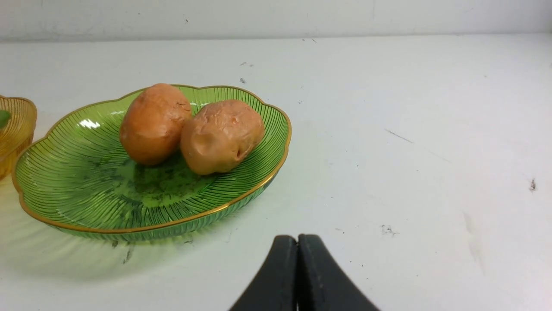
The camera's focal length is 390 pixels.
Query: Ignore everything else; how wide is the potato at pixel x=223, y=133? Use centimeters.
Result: Best guess: 8.6 centimeters.
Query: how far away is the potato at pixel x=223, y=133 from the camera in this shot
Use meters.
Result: Maybe 0.359 meters.
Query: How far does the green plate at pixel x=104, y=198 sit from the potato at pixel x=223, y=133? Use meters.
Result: Straight line: 0.128 meters.
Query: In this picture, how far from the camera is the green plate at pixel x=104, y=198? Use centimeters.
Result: Around 36.9 centimeters.
